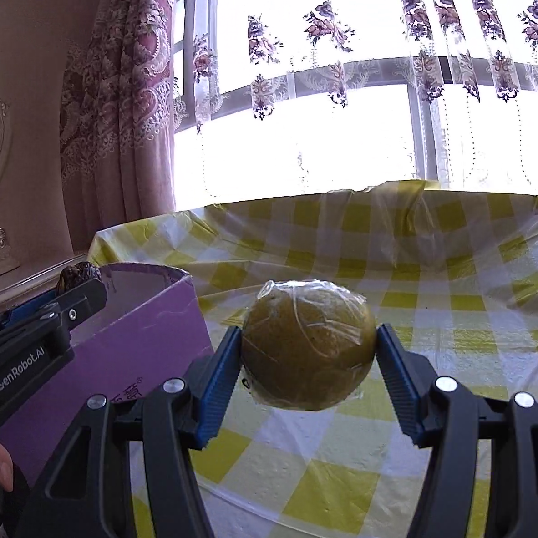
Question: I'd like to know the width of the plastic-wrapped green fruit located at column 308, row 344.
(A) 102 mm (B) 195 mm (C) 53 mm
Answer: C

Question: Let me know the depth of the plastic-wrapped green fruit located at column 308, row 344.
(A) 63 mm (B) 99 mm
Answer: B

